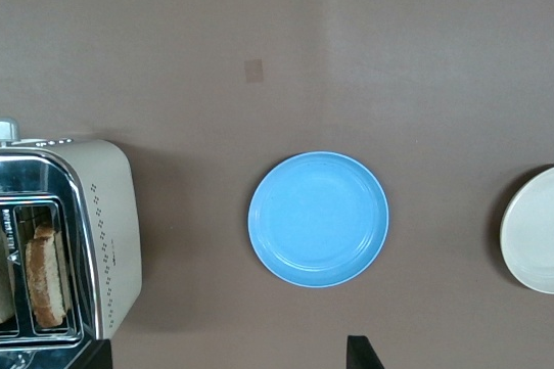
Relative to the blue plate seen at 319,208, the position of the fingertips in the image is lower.
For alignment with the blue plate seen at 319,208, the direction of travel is right.
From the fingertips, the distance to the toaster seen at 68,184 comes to 0.288 meters.
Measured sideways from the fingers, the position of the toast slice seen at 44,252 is 0.189 meters left.
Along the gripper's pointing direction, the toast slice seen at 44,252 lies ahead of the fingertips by 0.203 meters.
